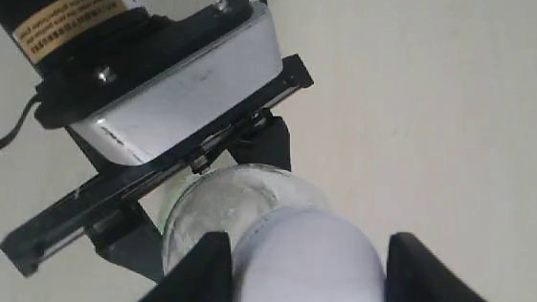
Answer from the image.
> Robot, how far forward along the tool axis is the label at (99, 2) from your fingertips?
10.2 cm
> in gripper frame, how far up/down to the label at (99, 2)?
5.7 cm up
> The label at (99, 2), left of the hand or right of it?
left
